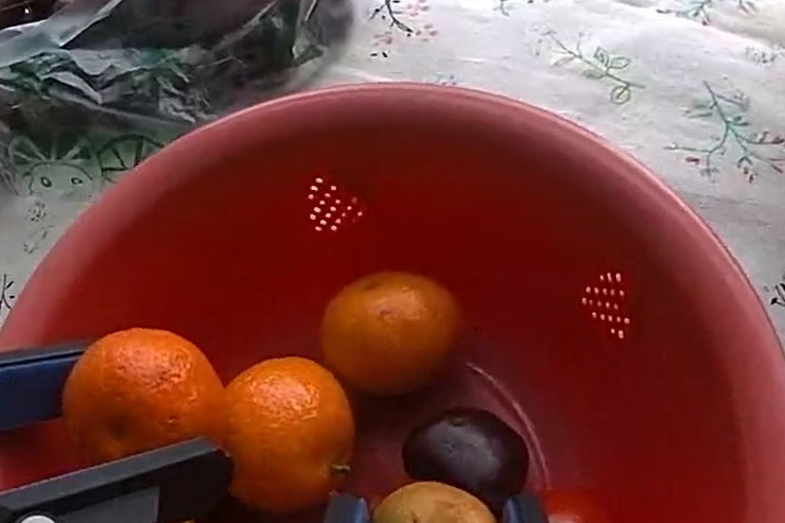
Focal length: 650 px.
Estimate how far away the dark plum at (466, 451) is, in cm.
16.0
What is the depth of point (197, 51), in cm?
21.5
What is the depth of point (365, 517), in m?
0.118
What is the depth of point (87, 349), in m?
0.140
